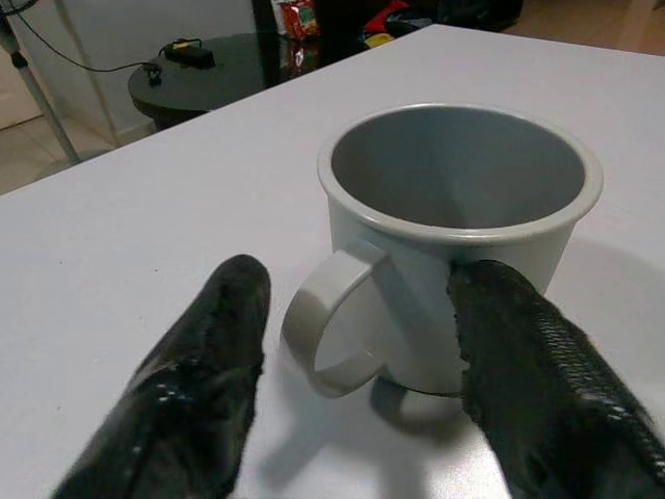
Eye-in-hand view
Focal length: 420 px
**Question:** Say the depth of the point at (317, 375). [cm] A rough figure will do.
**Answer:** ~13 centimetres

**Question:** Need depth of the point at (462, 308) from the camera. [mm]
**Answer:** ~93 millimetres

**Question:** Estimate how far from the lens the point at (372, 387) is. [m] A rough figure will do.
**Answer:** ~0.15 metres

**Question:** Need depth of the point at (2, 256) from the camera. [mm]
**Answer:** ~222 millimetres

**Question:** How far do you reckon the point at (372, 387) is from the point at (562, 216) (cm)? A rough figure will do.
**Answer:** ~9 centimetres

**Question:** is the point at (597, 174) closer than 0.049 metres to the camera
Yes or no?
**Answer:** no

